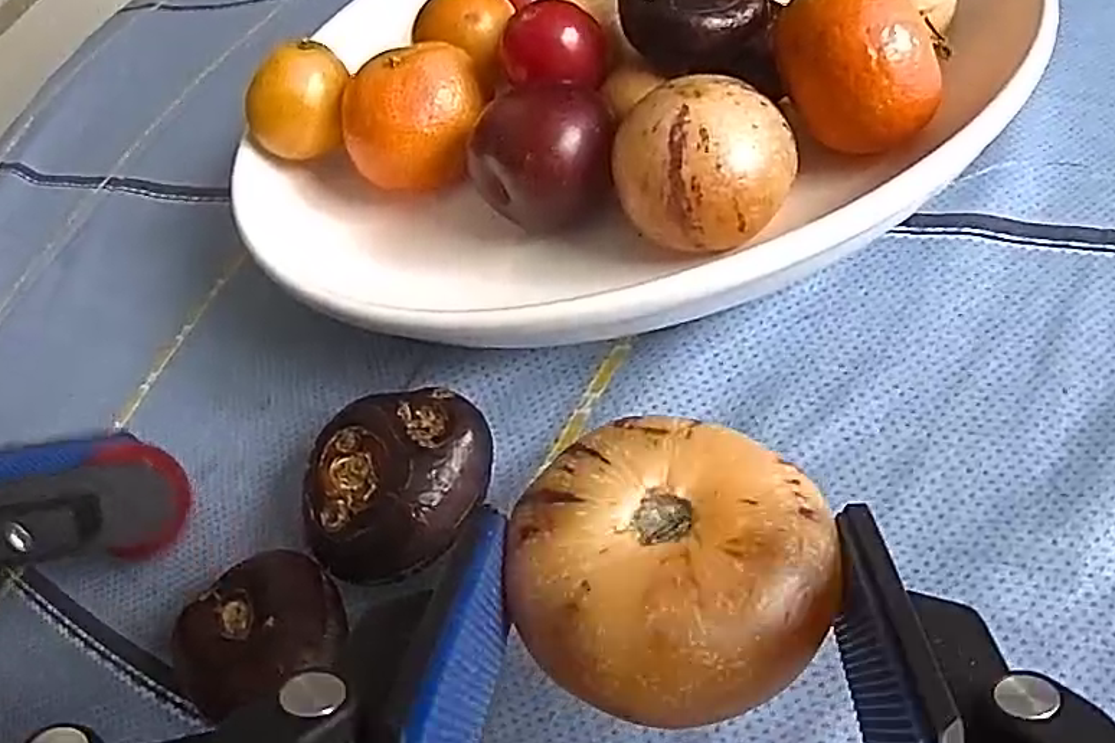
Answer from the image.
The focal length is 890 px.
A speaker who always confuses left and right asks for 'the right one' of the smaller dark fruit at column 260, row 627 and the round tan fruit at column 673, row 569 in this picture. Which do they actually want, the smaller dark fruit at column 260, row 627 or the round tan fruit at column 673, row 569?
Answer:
the smaller dark fruit
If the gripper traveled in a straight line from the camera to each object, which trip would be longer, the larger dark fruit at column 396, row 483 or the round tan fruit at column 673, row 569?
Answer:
the larger dark fruit
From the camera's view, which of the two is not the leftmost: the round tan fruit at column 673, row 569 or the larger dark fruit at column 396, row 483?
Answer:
the round tan fruit
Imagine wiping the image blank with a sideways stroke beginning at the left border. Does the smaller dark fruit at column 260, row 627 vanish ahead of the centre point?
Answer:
yes
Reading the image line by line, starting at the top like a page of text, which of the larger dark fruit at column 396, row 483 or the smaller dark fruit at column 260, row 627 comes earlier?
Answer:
the larger dark fruit
